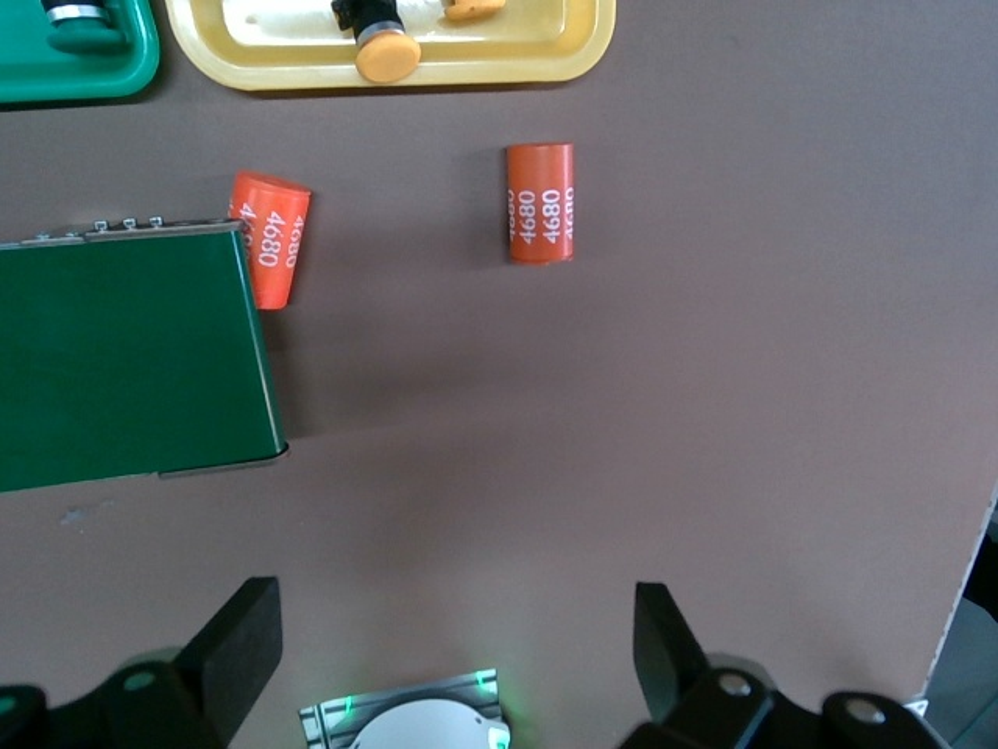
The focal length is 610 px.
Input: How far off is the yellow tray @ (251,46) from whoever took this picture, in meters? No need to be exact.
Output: ~0.37 meters
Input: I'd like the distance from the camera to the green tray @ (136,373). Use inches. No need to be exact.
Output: ~14 inches
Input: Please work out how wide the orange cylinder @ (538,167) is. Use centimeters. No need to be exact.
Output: ~4 centimeters
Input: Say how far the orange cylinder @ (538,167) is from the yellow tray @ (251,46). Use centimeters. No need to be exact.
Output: ~19 centimeters
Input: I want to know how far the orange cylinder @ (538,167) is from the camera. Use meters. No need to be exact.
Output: ~0.40 meters
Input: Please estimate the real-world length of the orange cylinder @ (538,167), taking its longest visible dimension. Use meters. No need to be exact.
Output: ~0.08 meters
